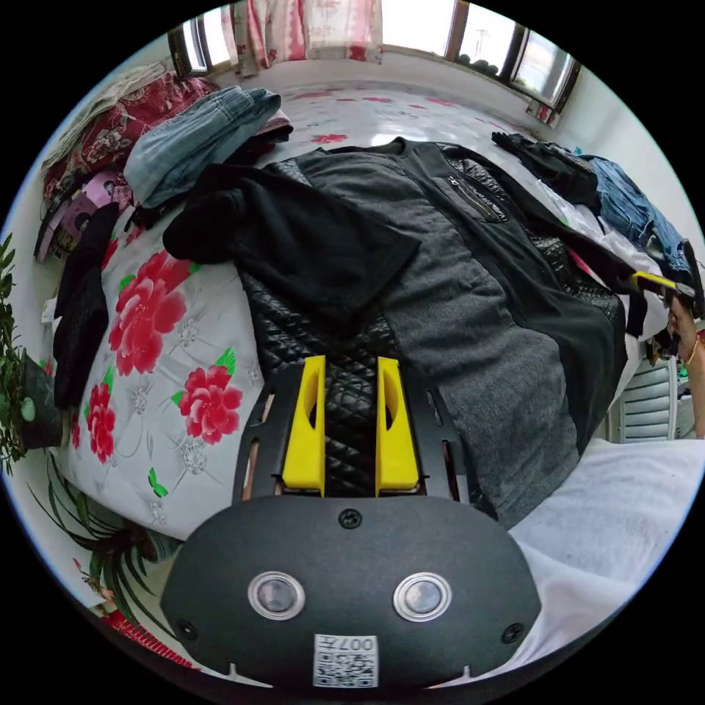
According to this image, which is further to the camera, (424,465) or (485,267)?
(485,267)

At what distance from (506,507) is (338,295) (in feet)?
0.89

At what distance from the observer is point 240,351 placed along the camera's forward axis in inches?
7.30

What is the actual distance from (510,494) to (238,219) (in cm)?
41.9

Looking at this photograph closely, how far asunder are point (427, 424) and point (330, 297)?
5.84 inches

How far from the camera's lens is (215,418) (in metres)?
0.17

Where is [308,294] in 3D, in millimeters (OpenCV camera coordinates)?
(-44, -60, 184)

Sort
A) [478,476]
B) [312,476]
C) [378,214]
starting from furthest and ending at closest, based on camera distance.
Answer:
[378,214]
[478,476]
[312,476]

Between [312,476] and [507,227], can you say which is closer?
[312,476]

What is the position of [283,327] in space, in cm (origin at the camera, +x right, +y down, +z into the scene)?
(-6.6, -2.8, 18.0)

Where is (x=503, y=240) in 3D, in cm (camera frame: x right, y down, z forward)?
(19.2, -15.3, 20.1)

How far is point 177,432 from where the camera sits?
0.524 ft

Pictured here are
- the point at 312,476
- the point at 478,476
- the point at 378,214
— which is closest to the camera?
the point at 312,476

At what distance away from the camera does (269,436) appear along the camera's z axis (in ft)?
0.24

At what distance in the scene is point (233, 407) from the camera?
0.561ft

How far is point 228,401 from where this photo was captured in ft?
0.57

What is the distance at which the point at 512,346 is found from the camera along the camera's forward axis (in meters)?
0.17

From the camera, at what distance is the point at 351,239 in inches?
7.54

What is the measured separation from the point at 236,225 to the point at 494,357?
31.6 centimetres

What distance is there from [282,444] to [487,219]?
1.114ft

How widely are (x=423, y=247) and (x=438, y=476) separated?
0.21 meters

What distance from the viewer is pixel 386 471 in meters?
0.06
